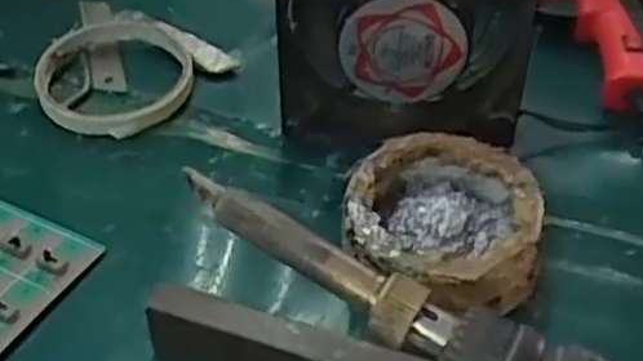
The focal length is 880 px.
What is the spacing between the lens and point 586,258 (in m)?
0.40

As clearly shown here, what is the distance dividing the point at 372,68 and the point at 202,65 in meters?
0.12

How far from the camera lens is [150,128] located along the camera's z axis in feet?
1.50

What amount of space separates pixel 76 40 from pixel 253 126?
0.405ft

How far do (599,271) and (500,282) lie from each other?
0.210 ft

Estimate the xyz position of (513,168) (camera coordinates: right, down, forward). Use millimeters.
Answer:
(84, -5, 383)

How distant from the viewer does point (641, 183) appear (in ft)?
1.43

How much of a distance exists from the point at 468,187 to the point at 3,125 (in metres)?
0.24

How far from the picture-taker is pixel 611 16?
493mm

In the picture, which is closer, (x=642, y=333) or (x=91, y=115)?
(x=642, y=333)

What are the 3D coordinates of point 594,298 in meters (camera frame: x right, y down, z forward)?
(0.119, 0.052, 0.380)

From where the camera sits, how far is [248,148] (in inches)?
17.80

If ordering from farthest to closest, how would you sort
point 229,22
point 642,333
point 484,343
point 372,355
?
point 229,22 > point 642,333 > point 372,355 > point 484,343

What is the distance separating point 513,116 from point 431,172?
0.180ft

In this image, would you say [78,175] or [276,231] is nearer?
[276,231]

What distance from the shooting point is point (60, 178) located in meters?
0.43

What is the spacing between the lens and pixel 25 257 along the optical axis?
0.39 m

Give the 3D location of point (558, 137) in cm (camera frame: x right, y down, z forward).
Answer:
(12.2, -2.2, 44.9)

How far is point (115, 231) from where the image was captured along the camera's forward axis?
0.41 meters

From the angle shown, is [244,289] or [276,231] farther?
[244,289]

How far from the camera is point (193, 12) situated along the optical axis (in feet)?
1.78

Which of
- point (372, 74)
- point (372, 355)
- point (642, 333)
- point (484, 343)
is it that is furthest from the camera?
point (372, 74)

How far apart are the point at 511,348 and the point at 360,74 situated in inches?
10.83
